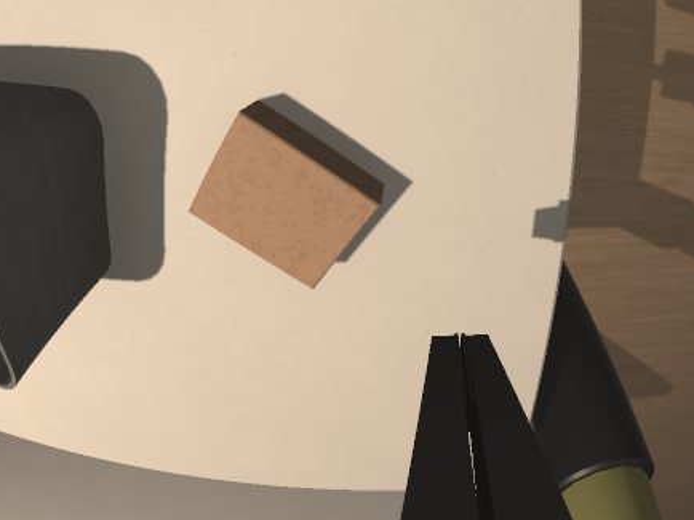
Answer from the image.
**Question:** Range to the box seen at column 285, row 194? Round it.
**Answer:** 0.16 m.

**Question:** Please determine how far apart the box seen at column 285, row 194 and the spot at pixel column 402, row 420 are. Round it.
**Answer:** roughly 0.17 m

**Question:** Less than 0.6 m between the lens and the spot at pixel column 402, row 420?
**Answer:** Yes.

**Question:** The bin seen at column 5, row 216 — depth? Round it.
**Answer:** Around 0.12 m.

